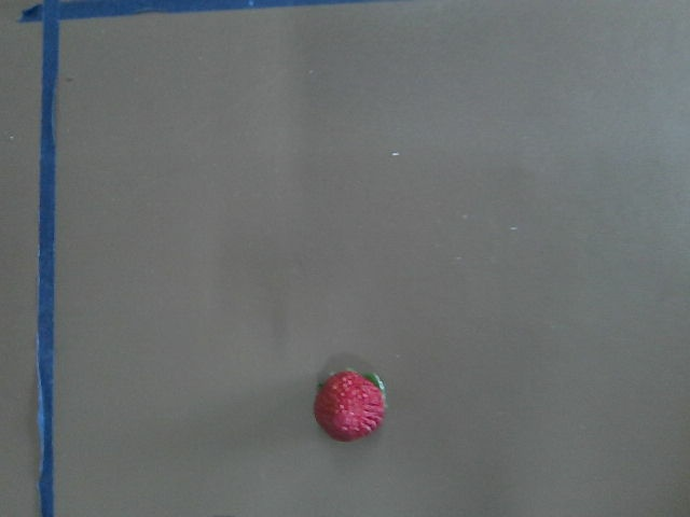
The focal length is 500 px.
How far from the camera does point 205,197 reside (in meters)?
0.250

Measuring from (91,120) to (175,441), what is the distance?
0.559 ft

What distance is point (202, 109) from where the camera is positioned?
0.823 ft

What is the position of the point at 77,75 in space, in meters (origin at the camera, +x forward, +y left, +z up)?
(0.259, 0.140, 0.094)

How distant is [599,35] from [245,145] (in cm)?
17.5

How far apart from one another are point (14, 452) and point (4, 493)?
23 millimetres

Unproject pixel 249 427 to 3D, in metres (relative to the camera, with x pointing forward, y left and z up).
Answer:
(0.247, 0.048, -0.084)

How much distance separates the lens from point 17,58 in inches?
10.37

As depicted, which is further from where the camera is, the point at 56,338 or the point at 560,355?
the point at 56,338

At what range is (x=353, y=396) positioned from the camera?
0.754 ft

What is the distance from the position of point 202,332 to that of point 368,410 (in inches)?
3.59

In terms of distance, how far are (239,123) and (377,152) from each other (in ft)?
0.232

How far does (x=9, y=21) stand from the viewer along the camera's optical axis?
0.867 feet

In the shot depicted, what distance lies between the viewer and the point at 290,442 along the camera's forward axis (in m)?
0.244

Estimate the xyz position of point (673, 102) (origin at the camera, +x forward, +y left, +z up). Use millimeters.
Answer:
(225, -148, 70)

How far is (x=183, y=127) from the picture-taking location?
0.252 metres

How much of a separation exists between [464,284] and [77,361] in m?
0.201

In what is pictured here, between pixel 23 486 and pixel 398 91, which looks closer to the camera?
pixel 398 91

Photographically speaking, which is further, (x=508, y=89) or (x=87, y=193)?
(x=87, y=193)

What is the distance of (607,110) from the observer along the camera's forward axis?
22.8cm

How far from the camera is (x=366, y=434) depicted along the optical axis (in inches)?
9.27
